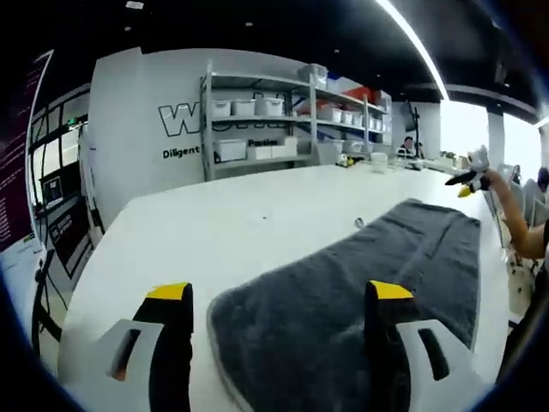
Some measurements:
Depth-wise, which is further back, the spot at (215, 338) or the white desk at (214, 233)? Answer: white desk at (214, 233)
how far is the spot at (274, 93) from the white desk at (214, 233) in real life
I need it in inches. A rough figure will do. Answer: 119
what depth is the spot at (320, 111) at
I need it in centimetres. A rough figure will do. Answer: 293
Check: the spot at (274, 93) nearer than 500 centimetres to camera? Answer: Yes
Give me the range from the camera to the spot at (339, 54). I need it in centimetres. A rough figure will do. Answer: 241
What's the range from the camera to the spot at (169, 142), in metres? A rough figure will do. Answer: 2.06
